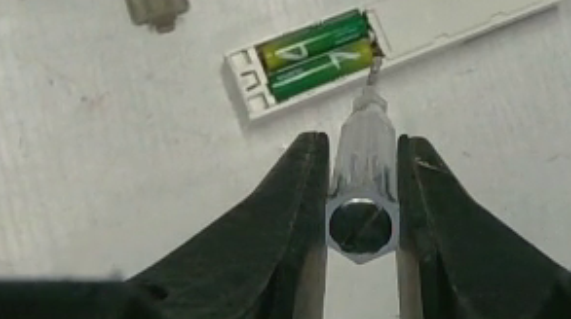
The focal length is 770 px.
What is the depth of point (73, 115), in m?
0.300
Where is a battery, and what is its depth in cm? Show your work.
Location: (316, 39)
Edges: (263, 60), (365, 19)
Apparent span = √((365 − 263)² + (60 − 19)²) = 110 px
Actual span ≈ 4.3 cm
Depth = focal length × actual span ÷ apparent span = 770 × 4.3 ÷ 110 = 30.1 cm
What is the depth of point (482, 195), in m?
0.324
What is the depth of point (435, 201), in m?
0.108
